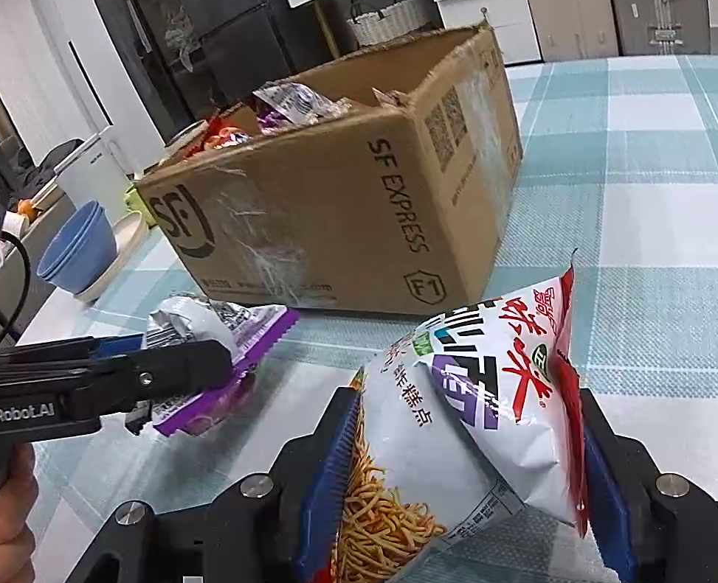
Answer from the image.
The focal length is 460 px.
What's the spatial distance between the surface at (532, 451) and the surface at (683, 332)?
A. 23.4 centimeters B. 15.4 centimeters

B.

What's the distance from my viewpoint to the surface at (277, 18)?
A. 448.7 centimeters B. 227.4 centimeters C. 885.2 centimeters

B.

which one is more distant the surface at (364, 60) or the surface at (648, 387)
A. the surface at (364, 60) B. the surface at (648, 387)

A.

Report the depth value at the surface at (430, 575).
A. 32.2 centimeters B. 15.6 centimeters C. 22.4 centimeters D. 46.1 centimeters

B.

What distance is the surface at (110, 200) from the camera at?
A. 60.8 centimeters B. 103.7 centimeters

B.

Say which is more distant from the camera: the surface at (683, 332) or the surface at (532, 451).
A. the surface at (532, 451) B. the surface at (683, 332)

B.

